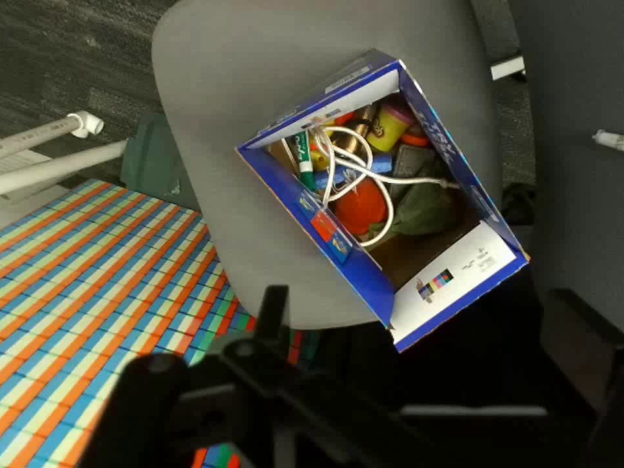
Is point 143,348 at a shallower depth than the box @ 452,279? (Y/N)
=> N.
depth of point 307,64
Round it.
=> About 0.61 m from the camera.
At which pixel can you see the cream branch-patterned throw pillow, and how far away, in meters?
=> I don't see any cream branch-patterned throw pillow in this image.
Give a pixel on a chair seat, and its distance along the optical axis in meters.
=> 214,117, 0.65 m
